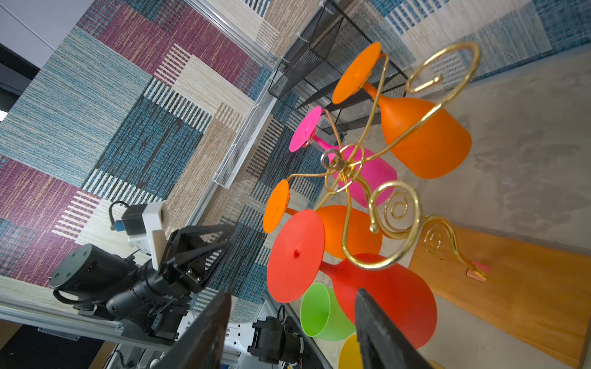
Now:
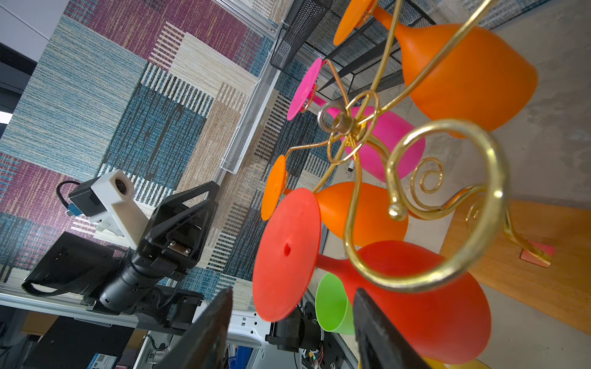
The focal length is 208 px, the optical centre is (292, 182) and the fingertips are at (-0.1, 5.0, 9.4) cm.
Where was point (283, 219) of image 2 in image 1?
[292, 231]
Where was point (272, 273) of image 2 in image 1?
[283, 272]
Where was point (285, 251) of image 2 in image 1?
[294, 256]
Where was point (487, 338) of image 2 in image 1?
[433, 329]
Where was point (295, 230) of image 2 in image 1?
[303, 240]
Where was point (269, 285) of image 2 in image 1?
[282, 281]
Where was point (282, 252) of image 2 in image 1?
[292, 256]
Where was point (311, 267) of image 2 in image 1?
[316, 269]
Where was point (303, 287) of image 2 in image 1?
[308, 284]
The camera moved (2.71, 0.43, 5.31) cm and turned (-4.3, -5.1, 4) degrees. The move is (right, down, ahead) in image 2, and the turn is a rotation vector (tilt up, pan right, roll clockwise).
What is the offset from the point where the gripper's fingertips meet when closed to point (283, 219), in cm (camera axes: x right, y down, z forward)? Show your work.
Match in image 1: (292, 231)
Lens distortion: small
With the camera's turn undone = (292, 231) rotated by (4.3, 5.1, -4) degrees = (313, 214)
Parallax in x = 313 - 283 = 30 px
Pixels from centre = 313 - 292 = 21 px
Depth = (focal length × move right - pixels from centre × move ahead) / parallax = (208 × 2.71 - 21 × 5.31) / 30 = (563.68 - 111.51) / 30 = 452.17 / 30 = 15.1 cm
Right of the camera ≈ -0.6 cm
Down from the camera ≈ 2.5 cm
From the fingertips = (right, down, depth) - fingertips = (-0.6, 2.5, 15.1) - (-0.1, 5.0, 9.4) = (-0.5, -2.5, 5.7) cm
If I closed now, would that point be between the fingertips? no
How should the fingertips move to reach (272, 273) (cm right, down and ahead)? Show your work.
Match in image 1: (283, 272)
Lens distortion: small
With the camera's turn undone = (283, 272) rotated by (4.3, 5.1, -4) degrees = (307, 254)
Parallax in x = 307 - 272 = 35 px
Pixels from centre = 307 - 292 = 15 px
Depth = (focal length × move right - pixels from centre × move ahead) / parallax = (208 × 2.71 - 15 × 5.31) / 35 = (563.68 - 79.65) / 35 = 484.03 / 35 = 13.8 cm
Right of the camera ≈ -1.3 cm
Down from the camera ≈ 5.7 cm
From the fingertips = (right, down, depth) - fingertips = (-1.3, 5.7, 13.8) - (-0.1, 5.0, 9.4) = (-1.2, 0.7, 4.4) cm
If I closed now, would that point be between the fingertips? no
